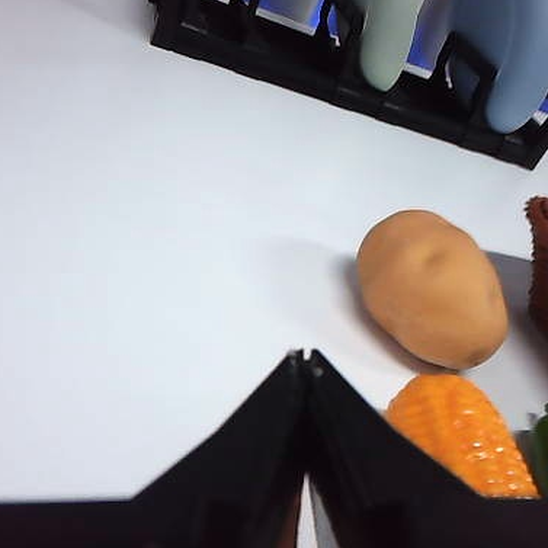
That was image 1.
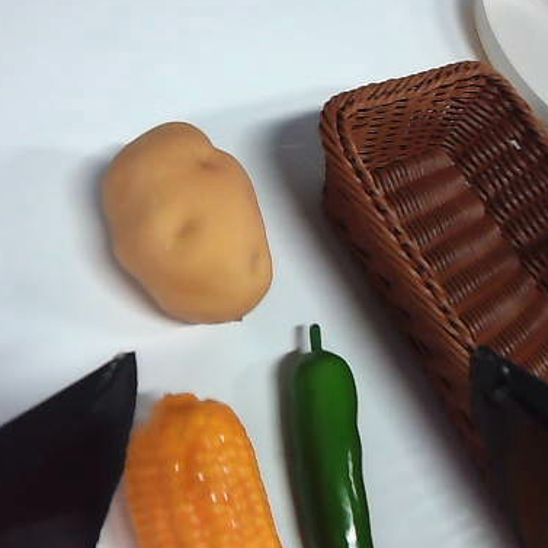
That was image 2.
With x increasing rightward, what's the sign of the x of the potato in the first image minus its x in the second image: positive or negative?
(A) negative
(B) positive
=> B
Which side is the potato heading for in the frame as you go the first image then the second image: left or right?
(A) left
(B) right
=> A
